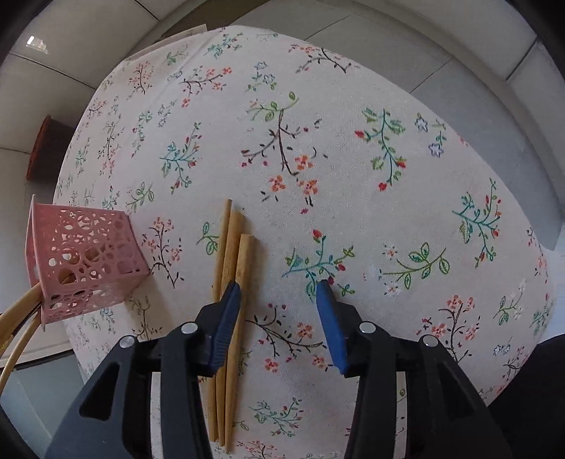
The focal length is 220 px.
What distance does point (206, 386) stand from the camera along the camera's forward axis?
14.1 centimetres

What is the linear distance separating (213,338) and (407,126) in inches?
5.96

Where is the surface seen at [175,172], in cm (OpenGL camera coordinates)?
(-8.0, 4.7, -15.1)

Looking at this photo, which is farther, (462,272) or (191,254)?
(191,254)

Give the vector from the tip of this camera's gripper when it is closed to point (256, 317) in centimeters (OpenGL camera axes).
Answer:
(-1.5, -1.6, 0.0)

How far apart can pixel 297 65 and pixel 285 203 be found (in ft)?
0.35

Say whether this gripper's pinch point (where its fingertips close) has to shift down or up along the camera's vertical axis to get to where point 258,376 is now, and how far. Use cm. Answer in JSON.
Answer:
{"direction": "down", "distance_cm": 6.4}

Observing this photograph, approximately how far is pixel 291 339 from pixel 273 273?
0.04 metres

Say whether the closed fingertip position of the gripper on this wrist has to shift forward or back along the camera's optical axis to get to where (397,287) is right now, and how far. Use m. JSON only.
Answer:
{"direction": "back", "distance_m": 0.022}

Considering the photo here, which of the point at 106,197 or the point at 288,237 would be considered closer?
the point at 288,237

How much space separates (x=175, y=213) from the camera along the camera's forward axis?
0.490 feet

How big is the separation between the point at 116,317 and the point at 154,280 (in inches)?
3.76

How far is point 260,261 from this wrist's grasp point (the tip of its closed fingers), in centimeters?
2.3

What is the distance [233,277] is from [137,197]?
12.0cm

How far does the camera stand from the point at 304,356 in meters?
0.12

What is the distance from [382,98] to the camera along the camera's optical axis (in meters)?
0.11

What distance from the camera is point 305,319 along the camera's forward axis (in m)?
0.12

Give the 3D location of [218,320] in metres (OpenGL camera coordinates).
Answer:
(-0.025, -0.036, -0.083)

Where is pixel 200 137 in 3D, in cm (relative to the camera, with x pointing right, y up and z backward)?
(-5.9, 7.2, -14.5)

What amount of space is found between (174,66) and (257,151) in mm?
164

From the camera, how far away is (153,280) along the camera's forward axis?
15.7cm

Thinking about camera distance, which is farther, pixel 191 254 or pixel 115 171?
pixel 115 171

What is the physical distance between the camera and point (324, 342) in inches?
4.65

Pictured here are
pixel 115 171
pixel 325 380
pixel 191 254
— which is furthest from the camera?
pixel 115 171

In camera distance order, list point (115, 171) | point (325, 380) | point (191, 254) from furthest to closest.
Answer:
1. point (115, 171)
2. point (191, 254)
3. point (325, 380)

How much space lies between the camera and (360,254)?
11.4 centimetres

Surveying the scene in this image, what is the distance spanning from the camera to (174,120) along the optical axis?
155mm
